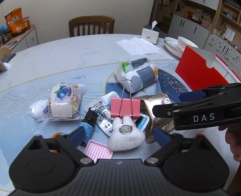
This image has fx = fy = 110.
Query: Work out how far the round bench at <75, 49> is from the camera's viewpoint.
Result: approximately 377 millimeters
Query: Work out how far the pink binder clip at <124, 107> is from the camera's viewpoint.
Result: approximately 190 millimeters
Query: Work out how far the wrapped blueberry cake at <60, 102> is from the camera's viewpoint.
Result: approximately 164 millimeters
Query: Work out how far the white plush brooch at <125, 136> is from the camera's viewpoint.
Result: approximately 149 millimeters
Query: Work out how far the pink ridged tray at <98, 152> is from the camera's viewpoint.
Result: approximately 162 millimeters
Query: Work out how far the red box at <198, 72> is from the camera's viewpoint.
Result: approximately 265 millimeters
